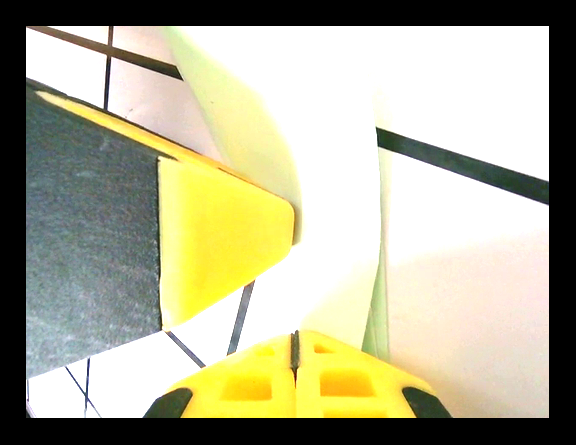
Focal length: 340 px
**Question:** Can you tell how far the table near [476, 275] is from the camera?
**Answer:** 6.9 centimeters.

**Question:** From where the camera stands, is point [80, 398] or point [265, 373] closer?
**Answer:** Point [265, 373].

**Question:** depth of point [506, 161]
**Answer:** 6.3 centimeters.

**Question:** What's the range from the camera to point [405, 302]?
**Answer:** 7.8 centimeters.

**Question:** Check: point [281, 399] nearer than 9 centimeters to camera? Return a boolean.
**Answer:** True

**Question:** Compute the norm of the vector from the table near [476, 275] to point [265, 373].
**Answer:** 4.8 centimeters.

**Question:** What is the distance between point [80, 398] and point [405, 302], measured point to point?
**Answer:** 23.4 centimeters.

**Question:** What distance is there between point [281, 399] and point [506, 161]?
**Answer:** 6.1 centimeters.

